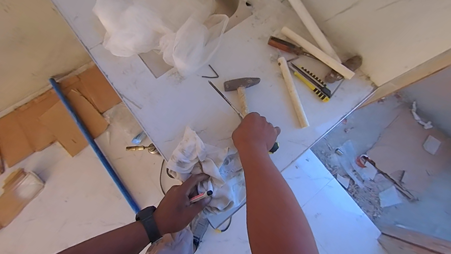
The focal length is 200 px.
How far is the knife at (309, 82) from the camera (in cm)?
56.2
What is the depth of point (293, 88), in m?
0.546
